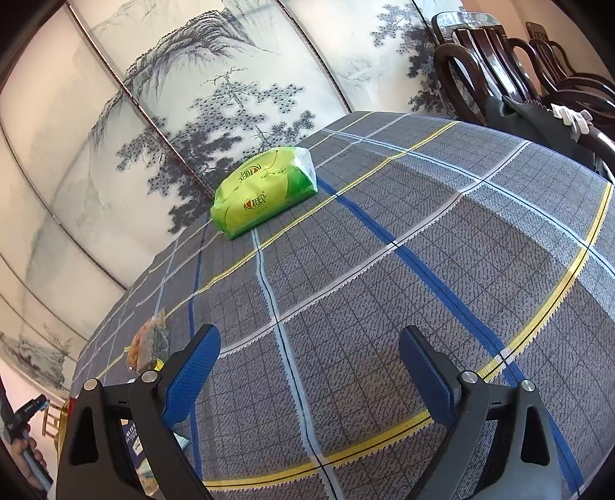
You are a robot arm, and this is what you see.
1. Given 50 centimetres, is point [412, 150] nearer the camera than that? Yes or no?
Yes.
2. Point [201, 256] — depth? Tell me briefly.
Its depth is about 33.8 centimetres.
3. Measure the straight-line distance from point [432, 364] to point [159, 291]. Tell me briefly.
That's roughly 41.9 centimetres.
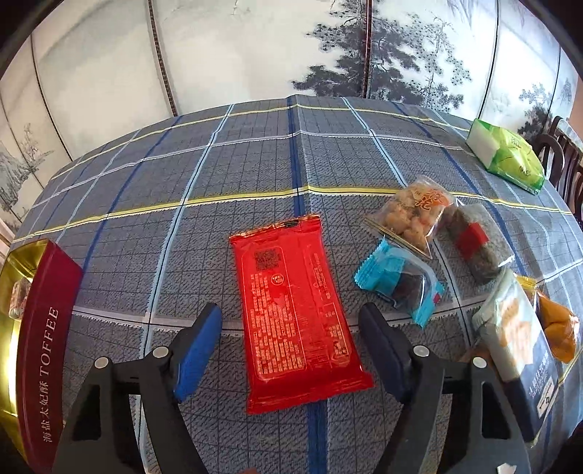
4. Given 3 centimetres, is point [417, 394] nearer the camera than that? Yes or no?
No.
5. Point [100, 219] — depth? Tell me briefly.
Its depth is about 18.7 centimetres.
6. Measure the straight-line distance from point [439, 232] to point [417, 394]. Tell me briefly.
That's roughly 14.4 centimetres.
